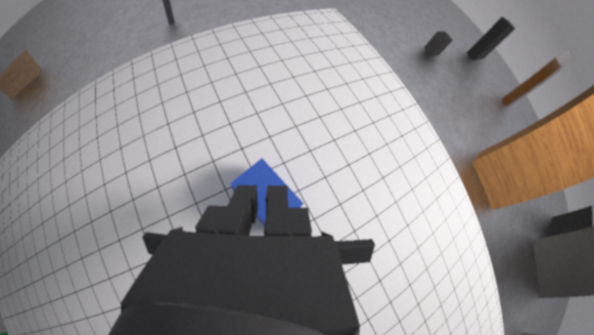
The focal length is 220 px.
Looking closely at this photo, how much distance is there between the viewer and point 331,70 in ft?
0.919

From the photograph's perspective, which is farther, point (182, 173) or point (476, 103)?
point (476, 103)

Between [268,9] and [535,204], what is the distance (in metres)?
3.055

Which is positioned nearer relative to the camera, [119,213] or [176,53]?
[119,213]

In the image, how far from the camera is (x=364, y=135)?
0.256 m

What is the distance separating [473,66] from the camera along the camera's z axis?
1.686 m

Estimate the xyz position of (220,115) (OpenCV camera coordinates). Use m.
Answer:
(-0.084, -0.057, 0.227)

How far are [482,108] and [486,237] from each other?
1.135 meters

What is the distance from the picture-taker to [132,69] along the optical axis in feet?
0.735

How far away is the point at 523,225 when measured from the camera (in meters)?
1.176

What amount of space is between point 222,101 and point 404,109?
0.246m

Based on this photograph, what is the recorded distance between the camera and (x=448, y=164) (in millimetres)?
275

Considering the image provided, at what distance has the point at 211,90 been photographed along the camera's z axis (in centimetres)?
23.5

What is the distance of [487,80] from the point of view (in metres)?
1.681

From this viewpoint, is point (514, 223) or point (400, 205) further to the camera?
point (514, 223)

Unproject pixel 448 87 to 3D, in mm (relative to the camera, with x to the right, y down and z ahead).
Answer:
(1186, -622, 1370)

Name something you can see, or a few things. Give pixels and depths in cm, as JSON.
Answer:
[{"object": "block", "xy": [263, 179], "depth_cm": 18.3}]

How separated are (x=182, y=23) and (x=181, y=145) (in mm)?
1387
